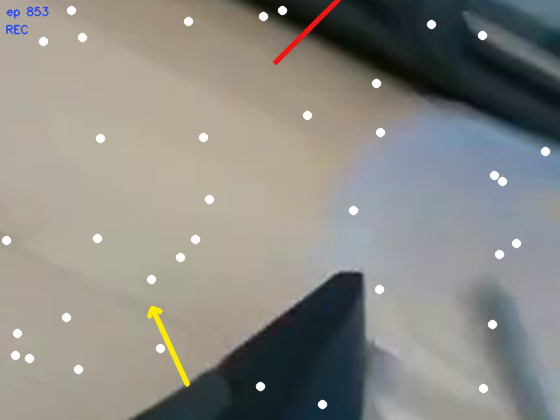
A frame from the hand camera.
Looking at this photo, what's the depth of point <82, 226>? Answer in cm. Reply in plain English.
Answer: Around 22.4 cm.
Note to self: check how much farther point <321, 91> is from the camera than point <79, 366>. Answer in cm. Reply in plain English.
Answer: Point <321, 91> is farther by 3.4 cm.
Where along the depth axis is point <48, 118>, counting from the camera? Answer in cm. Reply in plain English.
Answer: Approximately 23.2 cm.
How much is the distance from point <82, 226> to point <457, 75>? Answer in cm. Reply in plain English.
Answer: approx 12.6 cm
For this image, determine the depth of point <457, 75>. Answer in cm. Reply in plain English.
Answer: Roughly 23.8 cm from the viewpoint.
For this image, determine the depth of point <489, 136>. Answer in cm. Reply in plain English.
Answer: 24.7 cm or so.
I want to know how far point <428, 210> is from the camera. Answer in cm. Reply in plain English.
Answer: Somewhere near 23.7 cm.
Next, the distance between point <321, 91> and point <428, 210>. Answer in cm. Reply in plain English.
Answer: It's about 5.3 cm.
